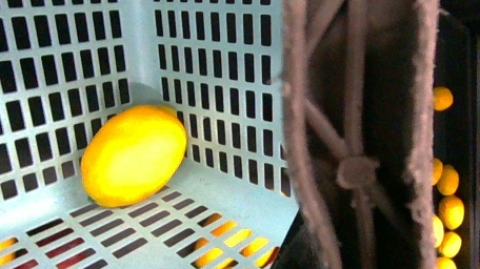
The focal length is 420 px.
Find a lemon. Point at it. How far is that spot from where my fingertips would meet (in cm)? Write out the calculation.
Where the fingertips would meet: at (335, 197), depth ~ 10.2 cm
Lemon: at (133, 154), depth ~ 29.4 cm
Ahead = object depth - fingertip depth = 29.4 - 10.2 = 19.2 cm
Right of the fingertips ~ -12.2 cm
Down from the fingertips ~ 0.5 cm
Distance = sqrt(ahead**2 + right**2 + down**2) = sqrt(19.2**2 + (-12.2)**2 + 0.5**2) = 22.8 cm
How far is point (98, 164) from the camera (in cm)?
28.3
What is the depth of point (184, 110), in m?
0.32
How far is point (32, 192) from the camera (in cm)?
28.4
